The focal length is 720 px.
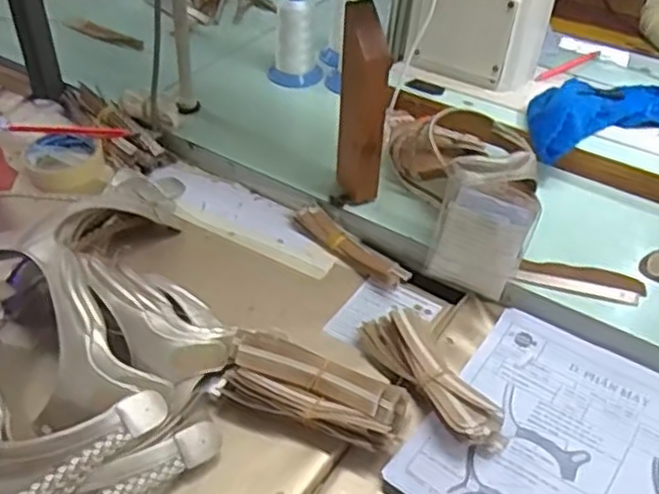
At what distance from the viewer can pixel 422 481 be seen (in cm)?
53.1

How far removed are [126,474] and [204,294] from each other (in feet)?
0.653

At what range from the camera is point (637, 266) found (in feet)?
2.189

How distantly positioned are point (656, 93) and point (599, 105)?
0.355ft

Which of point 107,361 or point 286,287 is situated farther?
point 286,287

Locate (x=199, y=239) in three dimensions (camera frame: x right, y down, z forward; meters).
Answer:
(-0.131, -0.008, 0.723)

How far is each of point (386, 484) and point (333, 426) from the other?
5.8 centimetres

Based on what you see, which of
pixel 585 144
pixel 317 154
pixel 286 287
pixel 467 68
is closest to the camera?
pixel 286 287

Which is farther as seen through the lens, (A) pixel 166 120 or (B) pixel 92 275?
(A) pixel 166 120

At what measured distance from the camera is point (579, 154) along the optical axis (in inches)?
30.08

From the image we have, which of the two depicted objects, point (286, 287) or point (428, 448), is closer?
point (428, 448)

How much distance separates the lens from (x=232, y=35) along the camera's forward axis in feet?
3.338

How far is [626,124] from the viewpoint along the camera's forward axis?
0.815 meters

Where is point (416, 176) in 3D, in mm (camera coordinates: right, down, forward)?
(87, -71, 727)

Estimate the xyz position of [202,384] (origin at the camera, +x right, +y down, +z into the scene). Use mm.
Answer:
(-101, 109, 571)

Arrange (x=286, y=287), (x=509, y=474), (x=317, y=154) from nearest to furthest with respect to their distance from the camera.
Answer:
(x=509, y=474), (x=286, y=287), (x=317, y=154)

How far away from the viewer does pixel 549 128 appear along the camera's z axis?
744 millimetres

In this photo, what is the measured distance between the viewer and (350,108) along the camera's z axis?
26.34 inches

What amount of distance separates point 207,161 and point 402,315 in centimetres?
31.9

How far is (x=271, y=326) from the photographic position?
64.2cm

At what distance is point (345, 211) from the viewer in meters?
0.730

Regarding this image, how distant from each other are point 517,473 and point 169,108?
54.5 cm

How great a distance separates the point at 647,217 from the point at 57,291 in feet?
1.838
